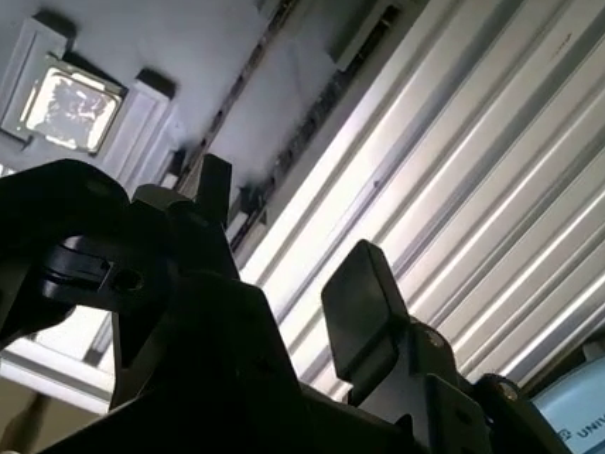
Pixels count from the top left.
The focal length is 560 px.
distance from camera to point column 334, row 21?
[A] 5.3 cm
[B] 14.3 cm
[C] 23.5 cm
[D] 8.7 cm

[C] 23.5 cm

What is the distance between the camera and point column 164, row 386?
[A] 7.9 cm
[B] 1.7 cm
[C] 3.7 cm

[A] 7.9 cm

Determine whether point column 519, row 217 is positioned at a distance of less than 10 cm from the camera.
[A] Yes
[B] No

[B] No

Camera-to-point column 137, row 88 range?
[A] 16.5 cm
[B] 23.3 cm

[B] 23.3 cm

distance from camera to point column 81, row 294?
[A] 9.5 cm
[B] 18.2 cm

[A] 9.5 cm

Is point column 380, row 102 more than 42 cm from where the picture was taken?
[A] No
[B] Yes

[A] No

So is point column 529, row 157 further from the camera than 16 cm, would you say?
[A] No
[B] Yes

[B] Yes

